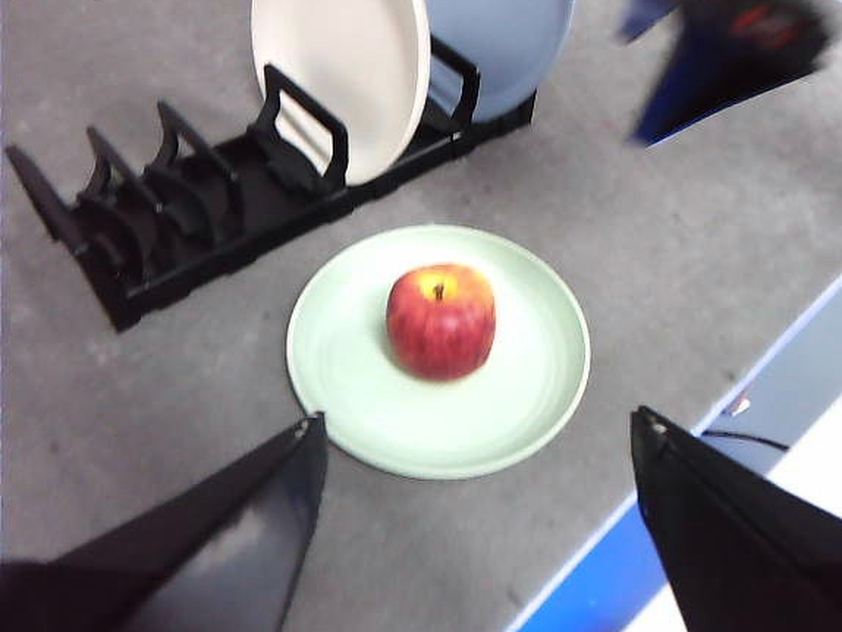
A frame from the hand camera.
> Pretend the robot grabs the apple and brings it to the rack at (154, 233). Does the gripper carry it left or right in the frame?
Left
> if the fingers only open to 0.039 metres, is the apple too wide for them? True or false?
True
